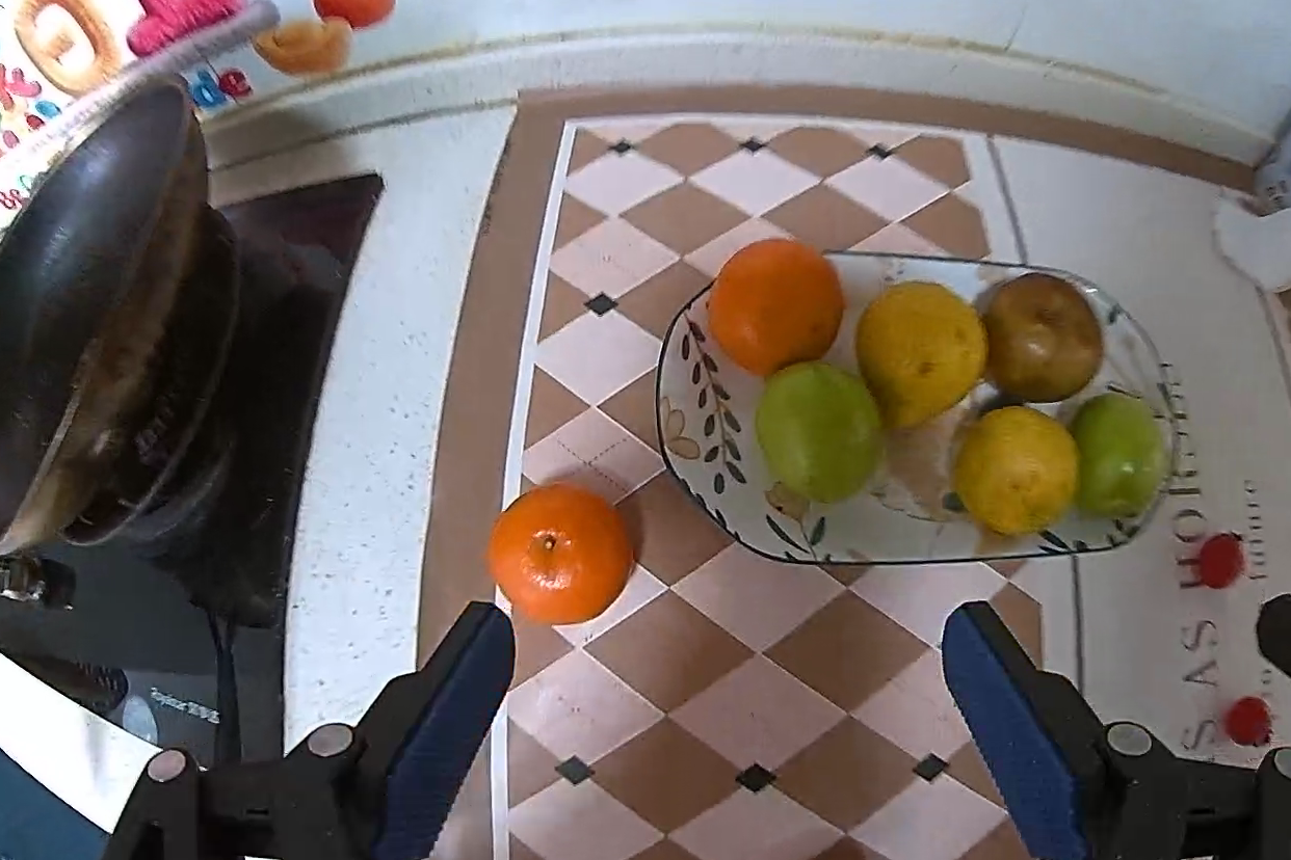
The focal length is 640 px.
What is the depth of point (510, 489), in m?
0.306
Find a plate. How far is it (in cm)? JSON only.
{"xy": [701, 446], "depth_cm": 29.6}
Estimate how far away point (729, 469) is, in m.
0.296
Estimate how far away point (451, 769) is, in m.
0.083
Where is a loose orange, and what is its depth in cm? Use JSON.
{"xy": [562, 552], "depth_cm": 25.0}
